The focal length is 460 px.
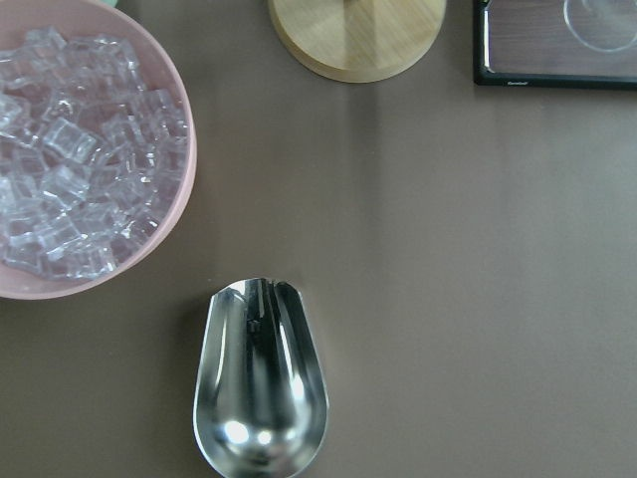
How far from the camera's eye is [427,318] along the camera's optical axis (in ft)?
1.22

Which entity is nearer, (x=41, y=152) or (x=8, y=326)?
(x=41, y=152)

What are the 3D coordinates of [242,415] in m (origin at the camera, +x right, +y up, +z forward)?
(-0.057, -0.130, 0.336)

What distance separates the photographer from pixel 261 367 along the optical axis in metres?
0.34

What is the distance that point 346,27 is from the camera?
38.6cm

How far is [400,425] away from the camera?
1.198 feet

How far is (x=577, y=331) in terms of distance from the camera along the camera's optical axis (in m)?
0.37

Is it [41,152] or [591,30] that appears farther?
[591,30]

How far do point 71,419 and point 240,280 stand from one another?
0.573ft

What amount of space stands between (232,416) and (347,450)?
3.88 inches

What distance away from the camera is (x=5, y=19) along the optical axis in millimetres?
311

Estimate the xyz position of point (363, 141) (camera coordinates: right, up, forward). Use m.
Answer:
(0.037, 0.080, 0.385)

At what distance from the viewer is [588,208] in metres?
0.38

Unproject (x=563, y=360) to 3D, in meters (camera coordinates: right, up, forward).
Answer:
(0.196, -0.099, 0.368)

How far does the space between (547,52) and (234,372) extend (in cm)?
36.5

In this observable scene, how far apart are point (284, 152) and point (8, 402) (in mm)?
302

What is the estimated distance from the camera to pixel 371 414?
0.37 meters

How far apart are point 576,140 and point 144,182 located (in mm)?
346

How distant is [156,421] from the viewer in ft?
1.20

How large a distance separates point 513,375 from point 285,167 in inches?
9.83
